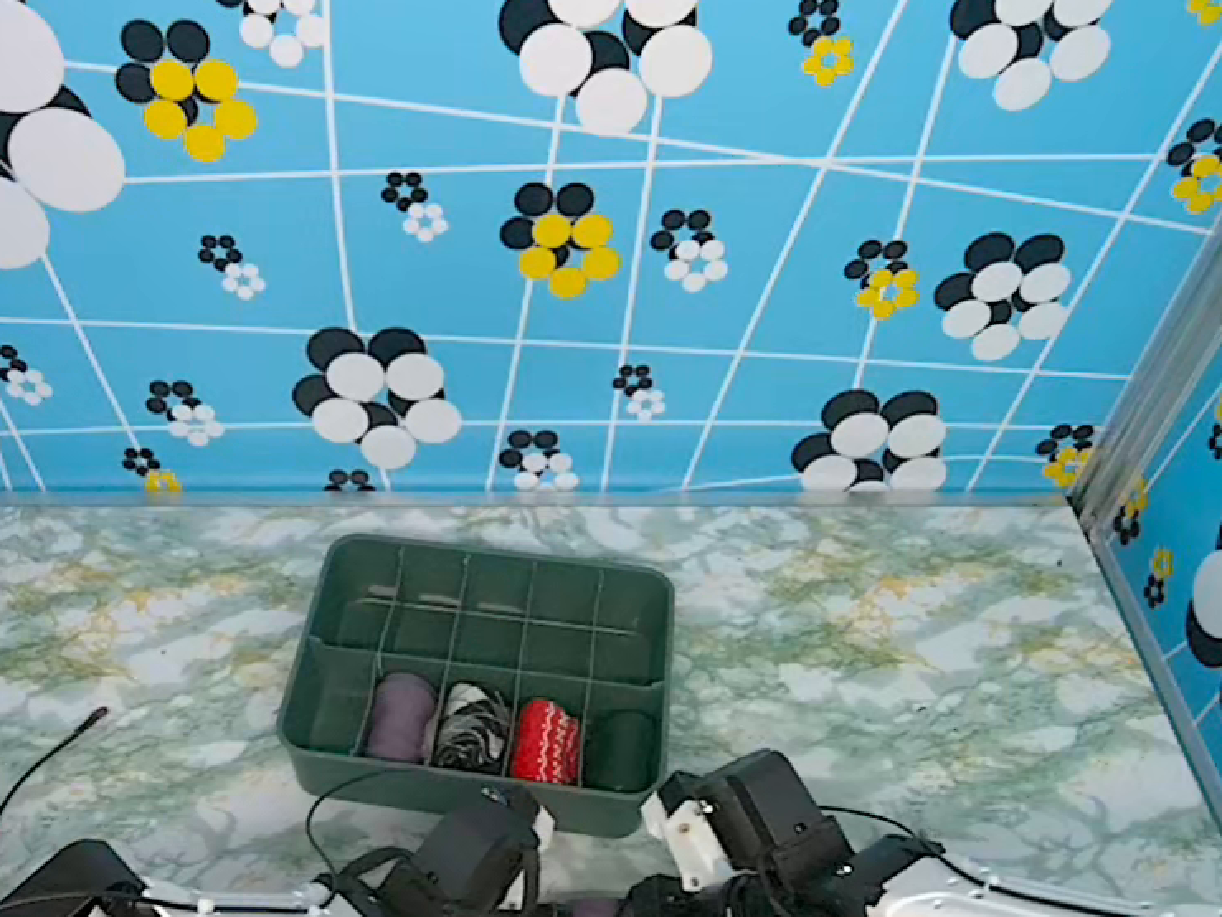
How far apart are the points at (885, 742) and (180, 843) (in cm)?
60.1
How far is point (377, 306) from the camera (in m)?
1.108
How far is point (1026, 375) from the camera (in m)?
1.149
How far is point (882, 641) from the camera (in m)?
1.111
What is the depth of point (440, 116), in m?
0.963
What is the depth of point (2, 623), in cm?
113.3
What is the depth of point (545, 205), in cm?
102.8
